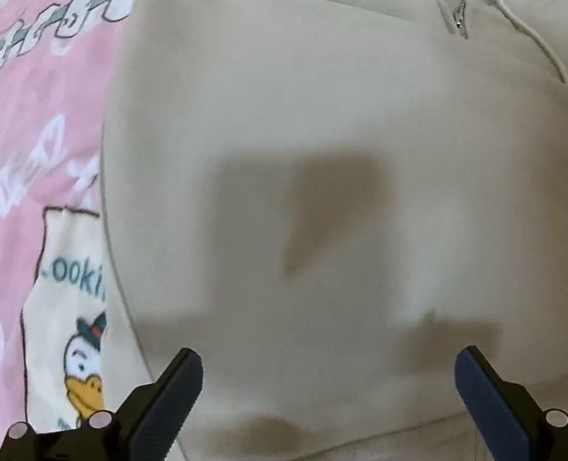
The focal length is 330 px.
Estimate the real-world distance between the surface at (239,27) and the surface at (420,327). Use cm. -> I'd say 19.4cm.
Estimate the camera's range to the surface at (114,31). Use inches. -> 7.9in, roughly.
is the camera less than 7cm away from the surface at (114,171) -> No
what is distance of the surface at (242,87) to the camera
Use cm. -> The depth is 16.1cm.
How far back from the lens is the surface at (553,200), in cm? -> Estimated at 13.9cm.
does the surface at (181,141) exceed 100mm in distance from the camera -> Yes
